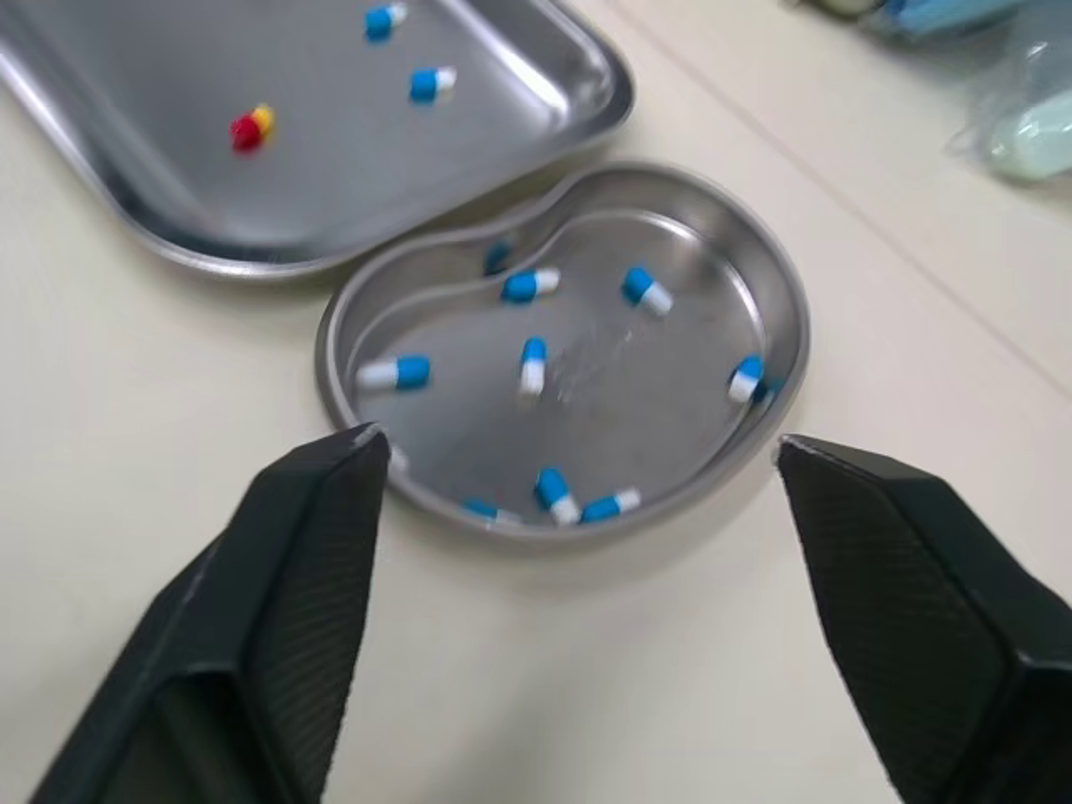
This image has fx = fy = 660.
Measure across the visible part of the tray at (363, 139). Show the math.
Physical span ≈ 17.5 cm
Opposite edges: (52, 139), (593, 139)
Span in the image = 593 − 52 = 541 px
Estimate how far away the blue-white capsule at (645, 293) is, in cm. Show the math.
Physical span ≈ 2.1 cm
Opposite edges: (626, 275), (667, 313)
Span in the image = √((667 − 626)² + (313 − 275)²) = 56 px
Distance = focal length × physical span / span in the image = 660 × 2.1 / 56 = 24.8 cm
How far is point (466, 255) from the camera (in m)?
0.221
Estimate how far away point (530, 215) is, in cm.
22.6
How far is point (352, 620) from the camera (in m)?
0.080
